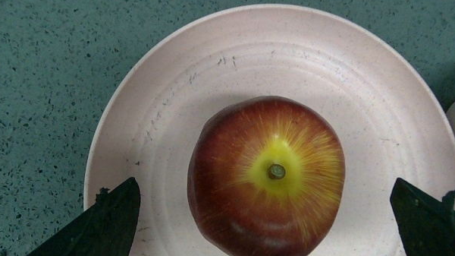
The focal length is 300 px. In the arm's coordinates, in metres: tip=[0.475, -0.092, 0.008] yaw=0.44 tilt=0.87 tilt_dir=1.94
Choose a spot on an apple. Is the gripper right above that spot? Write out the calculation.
Apple: at (266, 171)
Spot straight below the gripper: (255, 196)
Offset right in the image ≈ 0.005 m
Offset up in the image ≈ 0.010 m
Image right, in the arm's axes = (cos(yaw), sin(yaw)) = (cos(0.44), sin(0.44)) = (0.905, 0.426)
Image up, in the arm's axes = (-sin(yaw), cos(yaw)) = (-0.426, 0.905)
Move = offset right × image right + offset up × image up = 0.005 × (0.905, 0.426) + 0.010 × (-0.426, 0.905) = (0.000, 0.011) m
New position = tip + move = (0.475, -0.092) + (0.000, 0.011) = (0.475, -0.081) m
Length of the move = √(0.000² + 0.011²) = 0.011 m
Lined up (within 0.02 m)? 0.011 < 0.02, so yes
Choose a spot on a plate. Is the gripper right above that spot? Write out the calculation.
Plate: at (305, 55)
Spot straight below the gripper: (255, 196)
Offset right in the image ≈ 0.044 m
Offset up in the image ≈ 0.105 m
Image right, in the arm's axes = (cos(yaw), sin(yaw)) = (cos(0.44), sin(0.44)) = (0.905, 0.426)
Image up, in the arm's axes = (-sin(yaw), cos(yaw)) = (-0.426, 0.905)
Move = offset right × image right + offset up × image up = 0.044 × (0.905, 0.426) + 0.105 × (-0.426, 0.905) = (-0.005, 0.114) m
New position = tip + move = (0.475, -0.092) + (-0.005, 0.114) = (0.470, 0.022) m
Length of the move = √((-0.005)² + 0.114²) = 0.114 m
Lined up (within 0.02 m)? 0.114 ≥ 0.02, so no
